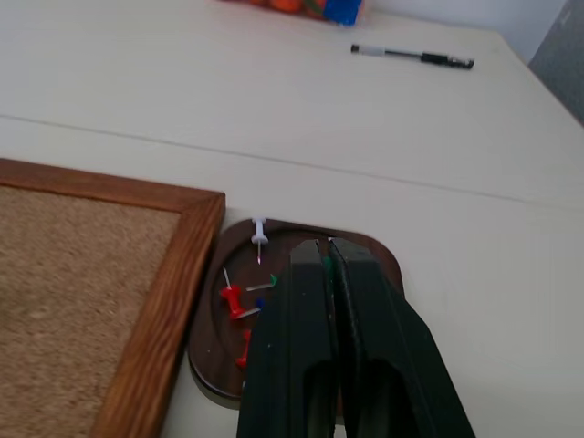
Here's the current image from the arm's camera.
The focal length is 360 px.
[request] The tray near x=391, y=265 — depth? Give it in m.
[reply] 0.182 m
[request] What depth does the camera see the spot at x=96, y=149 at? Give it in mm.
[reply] 230 mm
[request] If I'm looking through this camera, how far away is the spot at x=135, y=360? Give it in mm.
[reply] 130 mm
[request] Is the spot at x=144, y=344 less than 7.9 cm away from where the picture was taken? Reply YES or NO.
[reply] NO
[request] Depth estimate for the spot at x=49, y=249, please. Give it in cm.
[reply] 16.0 cm
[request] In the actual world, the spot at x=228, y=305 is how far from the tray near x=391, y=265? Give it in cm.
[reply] 8.3 cm
